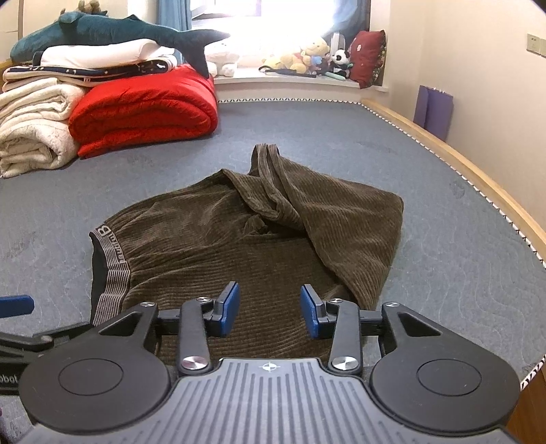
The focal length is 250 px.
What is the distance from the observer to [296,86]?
1.285 m

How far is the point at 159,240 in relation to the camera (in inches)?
17.62

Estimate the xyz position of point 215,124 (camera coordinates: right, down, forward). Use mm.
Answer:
(-213, -406, 874)

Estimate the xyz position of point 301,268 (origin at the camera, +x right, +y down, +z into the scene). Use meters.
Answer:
(0.048, 0.057, 0.404)

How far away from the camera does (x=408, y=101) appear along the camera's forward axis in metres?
1.345

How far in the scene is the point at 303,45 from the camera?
50.54 inches

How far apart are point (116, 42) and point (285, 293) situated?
116.2 cm

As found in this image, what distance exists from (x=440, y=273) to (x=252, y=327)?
35.0 centimetres

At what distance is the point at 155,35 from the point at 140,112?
1.292ft

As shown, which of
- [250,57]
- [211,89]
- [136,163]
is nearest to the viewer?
[136,163]

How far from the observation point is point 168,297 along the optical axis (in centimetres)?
35.3

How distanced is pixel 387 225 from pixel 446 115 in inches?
43.95

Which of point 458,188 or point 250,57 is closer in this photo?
point 458,188

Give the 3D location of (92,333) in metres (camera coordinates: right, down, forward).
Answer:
(-0.058, 0.032, 0.062)

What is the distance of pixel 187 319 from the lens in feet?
0.267

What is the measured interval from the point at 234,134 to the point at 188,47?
0.456m

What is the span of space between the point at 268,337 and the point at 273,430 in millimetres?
290

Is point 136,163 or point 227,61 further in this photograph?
point 227,61

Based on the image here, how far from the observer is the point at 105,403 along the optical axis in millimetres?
37

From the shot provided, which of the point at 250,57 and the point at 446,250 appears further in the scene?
the point at 250,57

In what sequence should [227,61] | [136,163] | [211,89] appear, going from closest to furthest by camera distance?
[136,163] → [211,89] → [227,61]

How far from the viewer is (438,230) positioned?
48.6cm

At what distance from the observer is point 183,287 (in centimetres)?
36.9
